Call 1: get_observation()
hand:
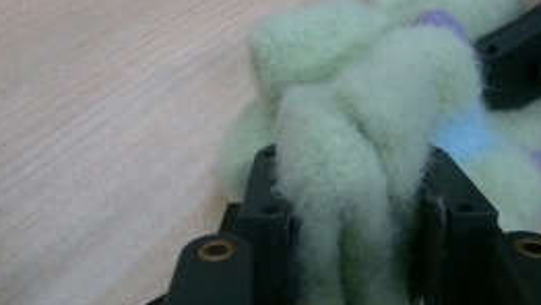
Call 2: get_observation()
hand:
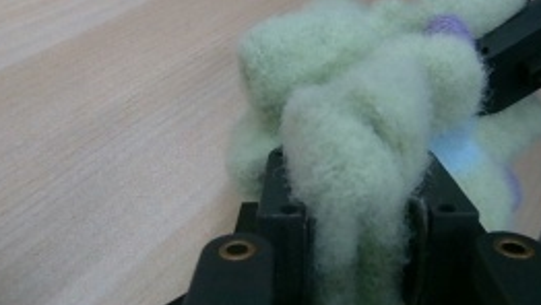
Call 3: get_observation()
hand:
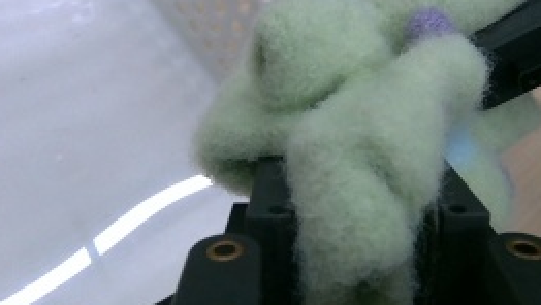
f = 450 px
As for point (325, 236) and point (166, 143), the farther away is point (166, 143).
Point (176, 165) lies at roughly 24.8 cm from the camera.
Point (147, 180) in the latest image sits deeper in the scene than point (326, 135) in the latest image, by 16.7 cm.
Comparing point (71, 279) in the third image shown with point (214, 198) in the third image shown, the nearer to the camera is point (71, 279) in the third image shown.
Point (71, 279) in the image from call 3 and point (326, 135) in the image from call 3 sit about 18.0 cm from each other.
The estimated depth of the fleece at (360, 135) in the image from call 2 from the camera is 7.7 cm.
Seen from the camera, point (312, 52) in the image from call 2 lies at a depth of 10.1 cm.
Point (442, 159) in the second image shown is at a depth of 9.3 cm.
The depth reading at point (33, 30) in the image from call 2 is 16.9 cm.
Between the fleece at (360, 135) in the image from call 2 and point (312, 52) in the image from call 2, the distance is 3.2 cm.
